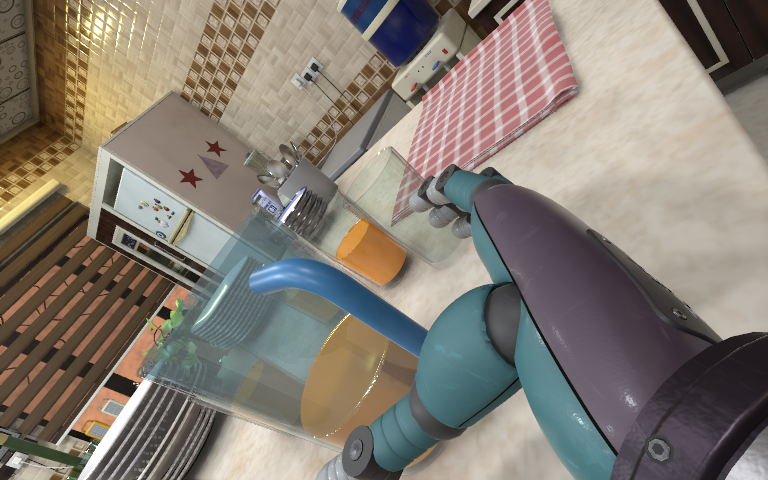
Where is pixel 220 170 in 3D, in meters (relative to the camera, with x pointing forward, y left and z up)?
(2.711, 1.218, 0.518)

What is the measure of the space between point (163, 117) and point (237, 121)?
490mm

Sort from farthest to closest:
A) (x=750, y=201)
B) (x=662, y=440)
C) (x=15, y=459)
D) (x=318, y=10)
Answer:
1. (x=15, y=459)
2. (x=318, y=10)
3. (x=750, y=201)
4. (x=662, y=440)

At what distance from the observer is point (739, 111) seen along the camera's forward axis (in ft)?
4.25

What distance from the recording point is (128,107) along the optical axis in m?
2.97

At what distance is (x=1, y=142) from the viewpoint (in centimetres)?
312.3

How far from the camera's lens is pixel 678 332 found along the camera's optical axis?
7.3 centimetres

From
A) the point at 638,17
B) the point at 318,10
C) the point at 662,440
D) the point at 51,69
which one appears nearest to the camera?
the point at 662,440

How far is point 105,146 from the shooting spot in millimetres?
2280

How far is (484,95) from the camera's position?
1.802ft

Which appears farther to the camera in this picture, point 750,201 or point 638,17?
point 638,17

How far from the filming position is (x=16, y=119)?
3.19 m

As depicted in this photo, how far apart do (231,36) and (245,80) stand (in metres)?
0.28

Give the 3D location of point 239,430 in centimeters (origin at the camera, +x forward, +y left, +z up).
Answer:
(53.6, 21.3, -28.1)

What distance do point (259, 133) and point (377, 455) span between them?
2997 millimetres

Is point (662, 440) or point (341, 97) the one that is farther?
point (341, 97)

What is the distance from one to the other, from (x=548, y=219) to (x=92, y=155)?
14.967 feet

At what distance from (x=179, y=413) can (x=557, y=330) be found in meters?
0.65

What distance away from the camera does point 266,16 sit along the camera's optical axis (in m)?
2.14

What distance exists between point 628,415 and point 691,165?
226 mm

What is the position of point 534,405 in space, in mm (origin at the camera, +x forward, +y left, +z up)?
(80, -33, -36)

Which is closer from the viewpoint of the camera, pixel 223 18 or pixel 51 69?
pixel 223 18

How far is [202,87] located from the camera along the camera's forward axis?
2.63 metres
